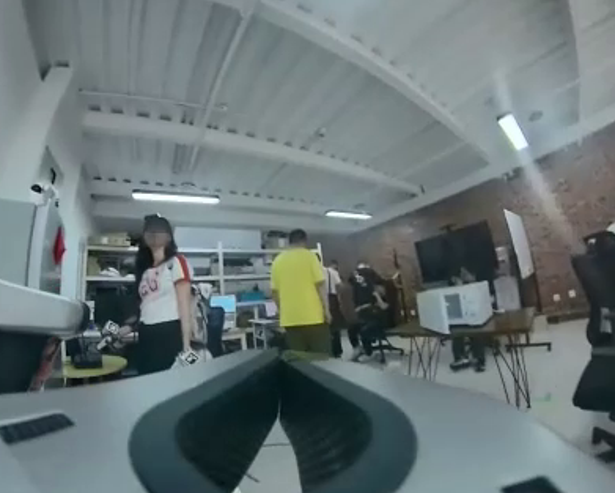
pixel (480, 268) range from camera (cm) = 317.6
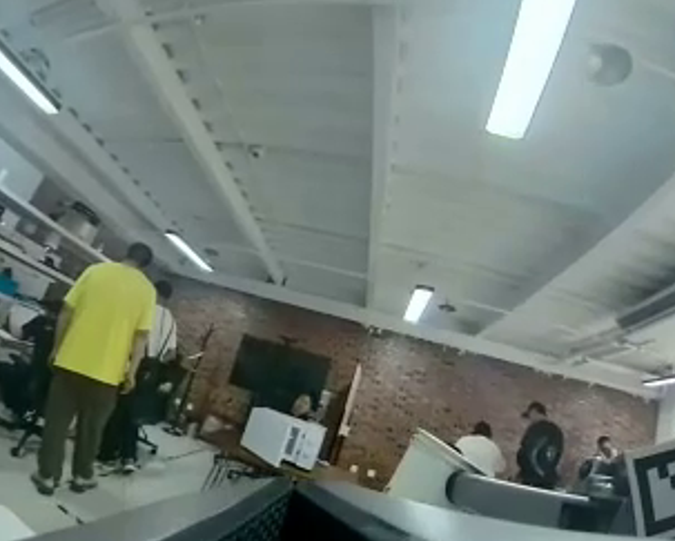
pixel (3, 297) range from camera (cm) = 225.2
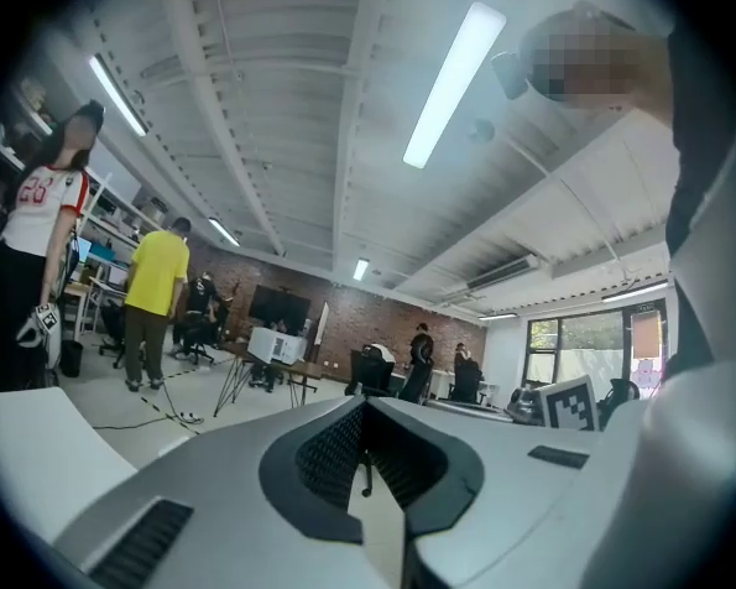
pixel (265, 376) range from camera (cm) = 276.2
